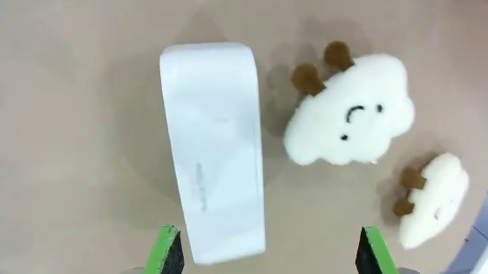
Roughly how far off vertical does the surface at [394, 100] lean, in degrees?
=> 78 deg
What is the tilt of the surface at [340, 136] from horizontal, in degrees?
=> 15 deg
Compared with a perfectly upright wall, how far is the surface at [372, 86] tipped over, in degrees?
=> 67 deg
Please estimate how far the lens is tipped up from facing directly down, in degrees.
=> 23 deg
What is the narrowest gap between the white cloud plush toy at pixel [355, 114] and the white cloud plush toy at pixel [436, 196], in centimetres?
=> 6 cm
